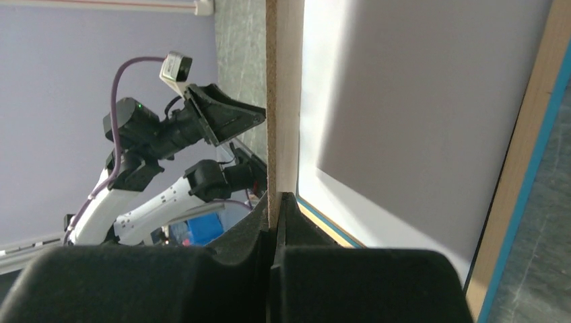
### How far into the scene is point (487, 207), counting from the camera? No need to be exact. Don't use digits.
two hundred fifty-three millimetres

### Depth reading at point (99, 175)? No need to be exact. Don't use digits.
seven hundred ninety-nine millimetres

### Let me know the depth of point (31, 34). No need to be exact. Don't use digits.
six hundred eighteen millimetres

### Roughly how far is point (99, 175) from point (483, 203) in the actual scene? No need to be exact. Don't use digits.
eight hundred eighty-five millimetres

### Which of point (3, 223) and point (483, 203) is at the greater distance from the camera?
point (3, 223)

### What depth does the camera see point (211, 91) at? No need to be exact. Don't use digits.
five hundred twelve millimetres

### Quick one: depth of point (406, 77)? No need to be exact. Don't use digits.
three hundred millimetres

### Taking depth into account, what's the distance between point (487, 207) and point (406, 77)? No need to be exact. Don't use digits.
one hundred forty-five millimetres

